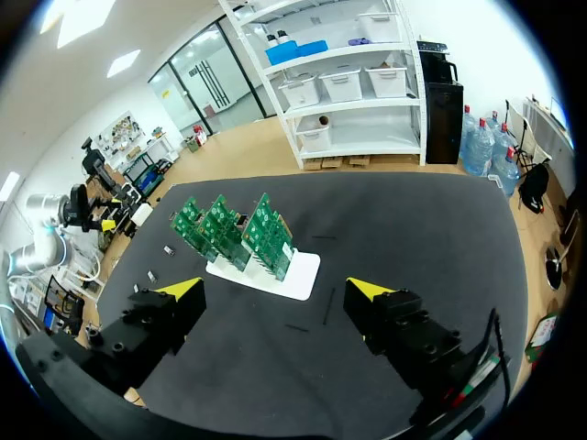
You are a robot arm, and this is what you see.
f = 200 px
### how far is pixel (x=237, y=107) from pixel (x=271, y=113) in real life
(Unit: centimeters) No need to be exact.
About 72 centimeters apart.

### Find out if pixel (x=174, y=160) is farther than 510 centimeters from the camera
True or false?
False

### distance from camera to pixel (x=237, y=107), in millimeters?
About 3312 millimeters.

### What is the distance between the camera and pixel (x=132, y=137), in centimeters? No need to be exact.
Roughly 304 centimeters.

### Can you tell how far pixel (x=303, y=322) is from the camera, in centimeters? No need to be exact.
Roughly 24 centimeters from the viewpoint.

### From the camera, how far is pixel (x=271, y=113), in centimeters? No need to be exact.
Roughly 322 centimeters from the viewpoint.

